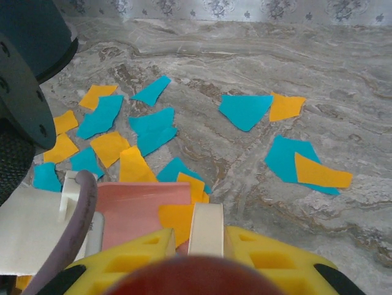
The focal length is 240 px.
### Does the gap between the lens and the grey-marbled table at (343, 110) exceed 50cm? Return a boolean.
False

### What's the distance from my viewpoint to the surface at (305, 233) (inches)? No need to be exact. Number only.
10

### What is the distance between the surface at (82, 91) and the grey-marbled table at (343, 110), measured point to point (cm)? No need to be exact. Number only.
43

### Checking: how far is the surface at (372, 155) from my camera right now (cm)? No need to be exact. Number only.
29

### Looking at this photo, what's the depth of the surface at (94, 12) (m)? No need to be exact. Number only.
0.58

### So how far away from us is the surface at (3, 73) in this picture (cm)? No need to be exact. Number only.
10

